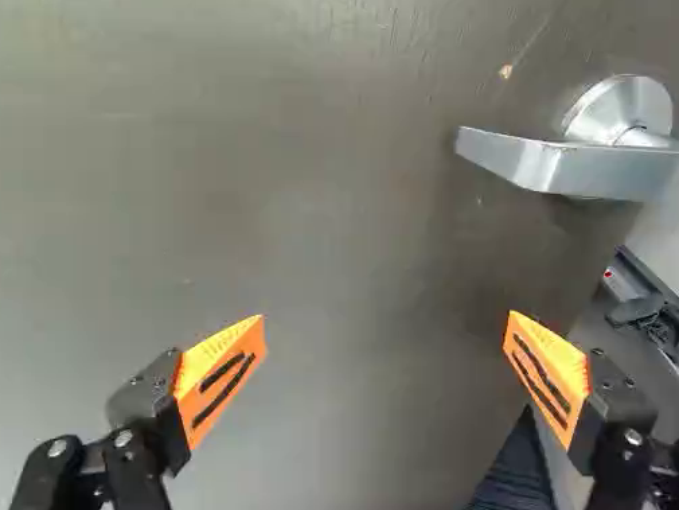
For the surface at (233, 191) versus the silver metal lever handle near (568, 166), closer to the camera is the silver metal lever handle near (568, 166).
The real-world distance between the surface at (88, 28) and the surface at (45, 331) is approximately 7 inches.
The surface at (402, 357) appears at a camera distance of 11 inches.
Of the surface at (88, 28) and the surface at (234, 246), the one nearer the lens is the surface at (88, 28).
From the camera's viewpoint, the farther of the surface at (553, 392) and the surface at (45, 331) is the surface at (45, 331).
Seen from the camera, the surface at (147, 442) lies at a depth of 4 inches.
